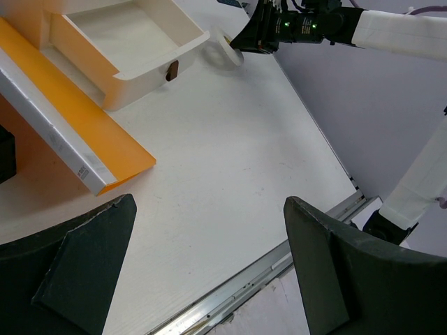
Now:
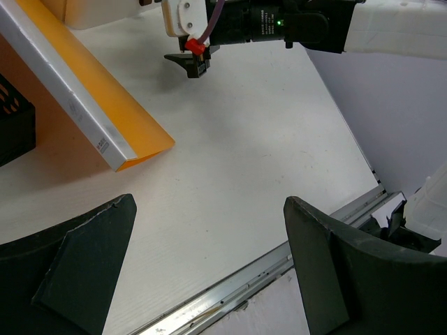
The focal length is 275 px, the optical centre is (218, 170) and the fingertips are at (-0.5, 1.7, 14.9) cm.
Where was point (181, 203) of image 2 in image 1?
[164, 221]
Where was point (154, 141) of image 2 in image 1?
[134, 162]
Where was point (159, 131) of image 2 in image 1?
[140, 152]
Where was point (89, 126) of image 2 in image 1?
[69, 155]
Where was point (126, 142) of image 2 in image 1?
[105, 167]
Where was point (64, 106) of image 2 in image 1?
[45, 138]
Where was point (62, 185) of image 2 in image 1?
[44, 210]
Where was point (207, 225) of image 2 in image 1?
[190, 240]
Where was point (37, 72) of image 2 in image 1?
[16, 108]
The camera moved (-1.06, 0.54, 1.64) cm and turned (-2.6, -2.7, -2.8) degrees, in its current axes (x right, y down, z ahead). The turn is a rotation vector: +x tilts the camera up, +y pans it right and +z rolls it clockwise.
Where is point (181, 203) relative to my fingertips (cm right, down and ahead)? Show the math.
In image 1: (164, 221)
Lens distortion: small
With the camera's turn undone = (164, 221) rotated by (2.6, 2.7, 2.8) degrees = (176, 205)
Shift in x = 176 - 181 = -5 px, too small to triangulate
Depth by eye ~ 39.6 cm
Right of the camera = (x - centre x) * depth / focal length = (181 - 218) * 39.6 / 275 = -5.3 cm
Down from the camera = (y - centre y) * depth / focal length = (203 - 170) * 39.6 / 275 = 4.8 cm
From the fingertips = (right, down, depth) - fingertips = (-5.3, 4.8, 39.6) - (-0.5, 1.7, 14.9) = (-4.8, 3.1, 24.7) cm
If I closed now, would that point be between the fingertips? no
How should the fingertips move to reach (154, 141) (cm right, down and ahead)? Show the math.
In image 1: (134, 162)
Lens distortion: small
With the camera's turn undone = (134, 162) rotated by (2.6, 2.7, 2.8) degrees = (149, 146)
Shift in x = 149 - 154 = -5 px, too small to triangulate
Depth by eye ~ 31.2 cm
Right of the camera = (x - centre x) * depth / focal length = (154 - 218) * 31.2 / 275 = -7.3 cm
Down from the camera = (y - centre y) * depth / focal length = (141 - 170) * 31.2 / 275 = -3.3 cm
From the fingertips = (right, down, depth) - fingertips = (-7.3, -3.3, 31.2) - (-0.5, 1.7, 14.9) = (-6.8, -5.0, 16.3) cm
If I closed now, would that point be between the fingertips? no
